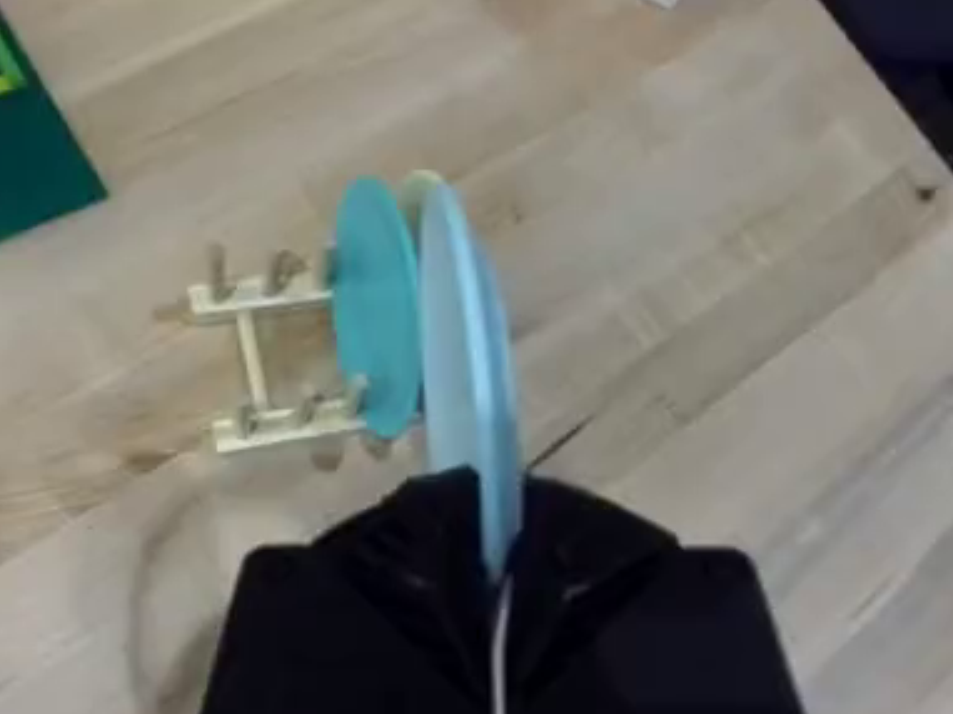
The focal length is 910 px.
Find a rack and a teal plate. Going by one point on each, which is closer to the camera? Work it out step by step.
Rack: pixel (258, 358), depth ≈ 44.4 cm
Teal plate: pixel (372, 308), depth ≈ 40.3 cm
Depths: 40.3 < 44.4
Closer to the camera: teal plate
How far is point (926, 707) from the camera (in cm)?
49.9
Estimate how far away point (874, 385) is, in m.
0.540
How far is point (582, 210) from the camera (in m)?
0.519
